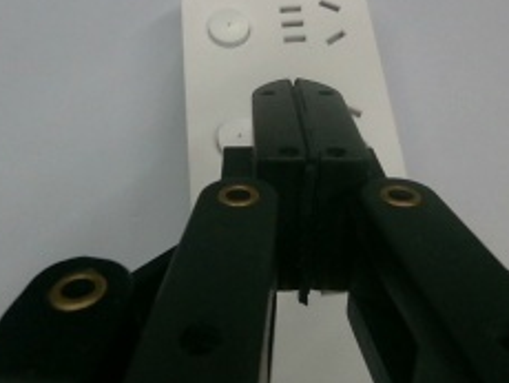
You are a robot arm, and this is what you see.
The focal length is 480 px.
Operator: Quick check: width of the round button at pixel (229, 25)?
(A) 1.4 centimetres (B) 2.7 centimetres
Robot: (A) 1.4 centimetres
